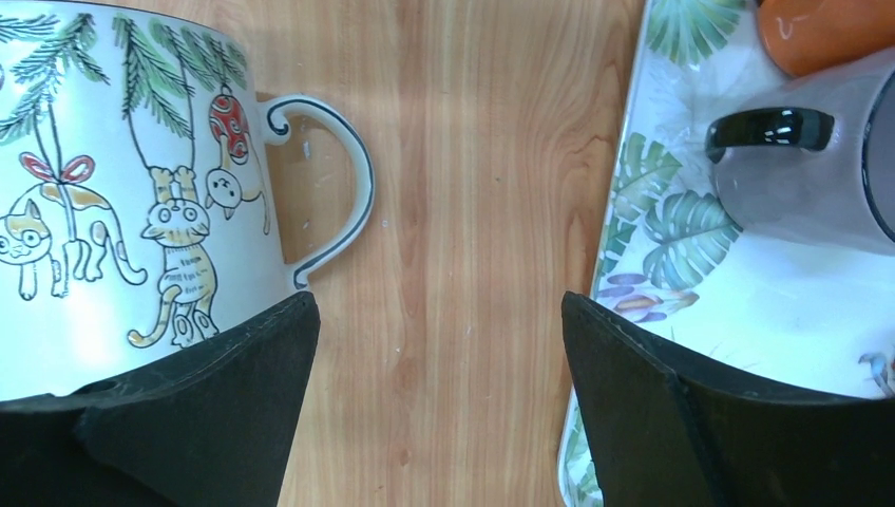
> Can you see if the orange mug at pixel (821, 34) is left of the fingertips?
No.
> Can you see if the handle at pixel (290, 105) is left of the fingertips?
Yes.
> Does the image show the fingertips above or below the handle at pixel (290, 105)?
In the image, the fingertips are below the handle at pixel (290, 105).
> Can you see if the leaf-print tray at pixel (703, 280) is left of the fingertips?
No.
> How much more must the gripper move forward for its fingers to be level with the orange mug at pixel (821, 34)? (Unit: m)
I'd say 0.137m.
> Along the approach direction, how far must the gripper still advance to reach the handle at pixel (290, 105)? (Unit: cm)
About 10.2cm.
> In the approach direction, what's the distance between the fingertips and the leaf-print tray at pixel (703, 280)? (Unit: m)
Approx. 0.073m.
